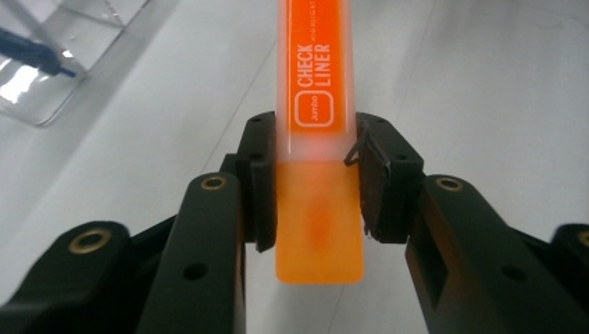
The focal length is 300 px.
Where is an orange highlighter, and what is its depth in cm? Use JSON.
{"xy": [320, 258], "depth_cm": 7.9}
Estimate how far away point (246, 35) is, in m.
0.205
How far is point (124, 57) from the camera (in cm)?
19.9
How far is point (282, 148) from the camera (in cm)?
8.4
